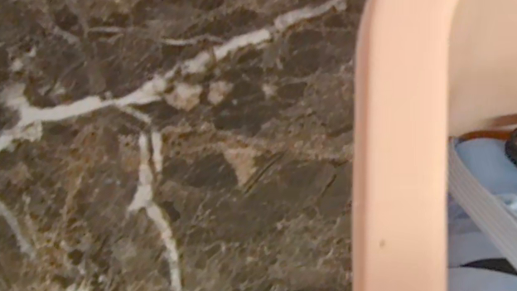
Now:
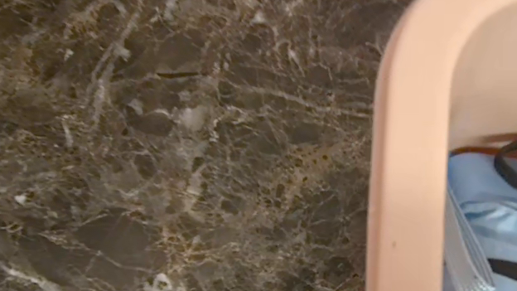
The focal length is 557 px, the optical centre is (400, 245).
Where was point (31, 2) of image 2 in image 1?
out of view
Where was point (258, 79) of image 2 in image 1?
out of view
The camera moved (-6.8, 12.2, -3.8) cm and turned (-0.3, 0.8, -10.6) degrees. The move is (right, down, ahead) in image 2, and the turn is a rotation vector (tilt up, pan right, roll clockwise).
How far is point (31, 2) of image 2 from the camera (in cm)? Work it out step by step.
Same point in image 1: out of view, so can't triangulate
Estimated depth ~ 24.1 cm
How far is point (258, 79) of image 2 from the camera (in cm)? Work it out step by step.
Same point in image 1: out of view, so can't triangulate
Estimated depth ~ 24.7 cm
